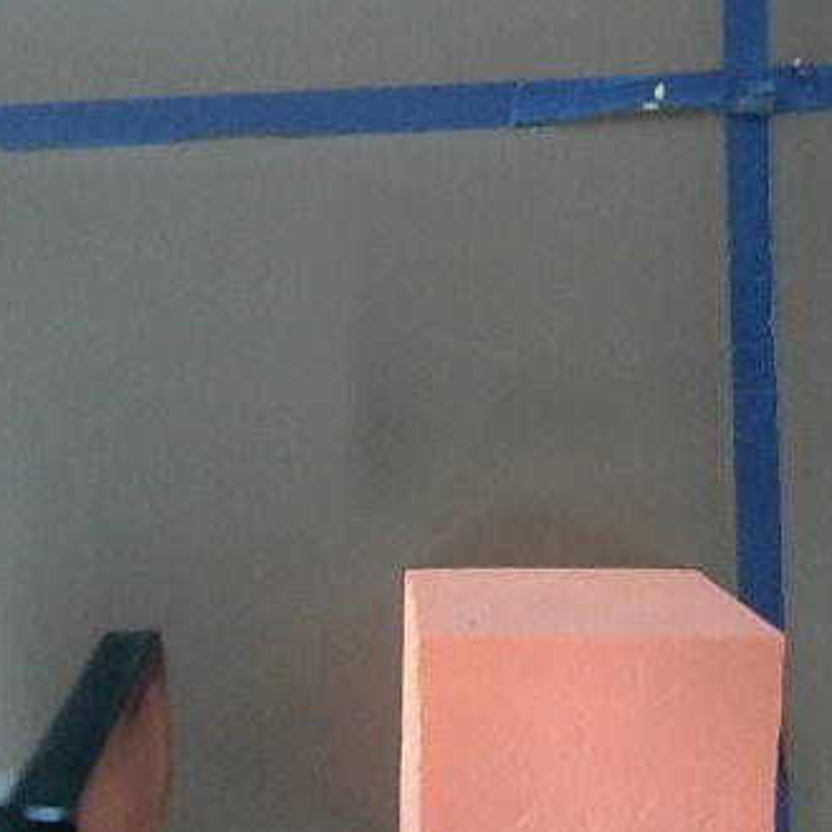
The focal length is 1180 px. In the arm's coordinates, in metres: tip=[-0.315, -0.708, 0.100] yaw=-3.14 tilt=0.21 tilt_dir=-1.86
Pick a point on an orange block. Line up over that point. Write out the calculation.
Orange block: pixel (590, 711)
Spot straight below the gripper: (488, 598)
Error right in the picture ≈ 0.016 m
Error up in the picture ≈ -0.016 m
Picture right, in the arm's axes = (cos(yaw), sin(yaw)) = (cos(-3.14), sin(-3.14)) = (-1.000, -0.002)
Picture up, in the arm's axes = (-sin(yaw), cos(yaw)) = (0.002, -1.000)
Move = error right × picture right + error up × picture up = 0.016 × (-1.000, -0.002) + (-0.016) × (0.002, -1.000) = (-0.016, 0.016) m
Goal = tip + move = (-0.315, -0.708) + (-0.016, 0.016) = (-0.331, -0.692) m
Distance to move = √((-0.016)² + 0.016²) = 0.023 m
Lined up to begin with (within 0.02 m)? 0.023 ≥ 0.02, so no
